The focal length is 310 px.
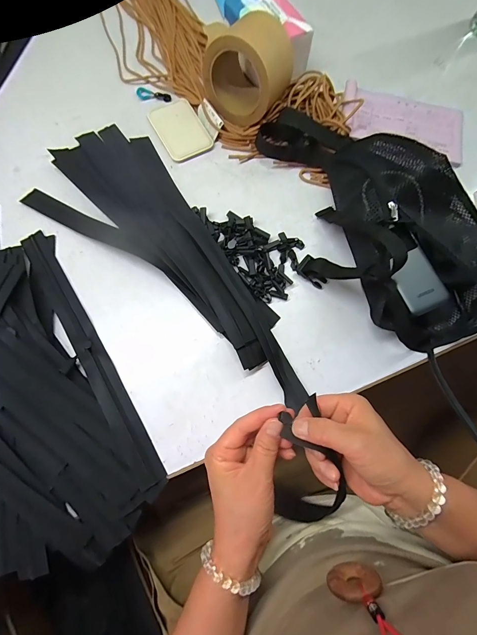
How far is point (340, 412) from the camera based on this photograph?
11.39 inches

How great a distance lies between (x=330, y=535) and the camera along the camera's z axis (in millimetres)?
314

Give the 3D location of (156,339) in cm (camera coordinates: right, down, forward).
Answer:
(-10.3, 2.8, 38.6)

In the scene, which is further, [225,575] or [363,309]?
[363,309]

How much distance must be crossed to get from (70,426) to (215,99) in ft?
1.543

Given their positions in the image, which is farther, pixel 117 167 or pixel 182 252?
pixel 117 167

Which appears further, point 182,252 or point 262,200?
point 262,200

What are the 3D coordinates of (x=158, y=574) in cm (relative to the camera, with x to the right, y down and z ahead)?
(-10.6, 34.3, 40.3)

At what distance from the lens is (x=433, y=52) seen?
21.34 inches

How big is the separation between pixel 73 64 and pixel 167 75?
156 mm

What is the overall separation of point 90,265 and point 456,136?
570 millimetres

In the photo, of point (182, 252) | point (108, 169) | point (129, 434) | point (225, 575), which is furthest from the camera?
point (108, 169)

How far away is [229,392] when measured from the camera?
0.368 metres

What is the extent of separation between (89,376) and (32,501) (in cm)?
13.5

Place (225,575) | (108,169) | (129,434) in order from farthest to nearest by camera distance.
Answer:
(108,169), (129,434), (225,575)

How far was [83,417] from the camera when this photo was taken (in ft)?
1.089

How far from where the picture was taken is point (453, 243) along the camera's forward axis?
35.7 centimetres

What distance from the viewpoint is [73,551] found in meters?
0.315

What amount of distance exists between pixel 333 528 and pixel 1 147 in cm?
66.3

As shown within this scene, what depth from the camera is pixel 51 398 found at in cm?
32.8

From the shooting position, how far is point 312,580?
0.270 m

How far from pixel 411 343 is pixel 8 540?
489 mm

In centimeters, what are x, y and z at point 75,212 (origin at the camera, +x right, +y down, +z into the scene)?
(-22.6, -14.5, 42.4)
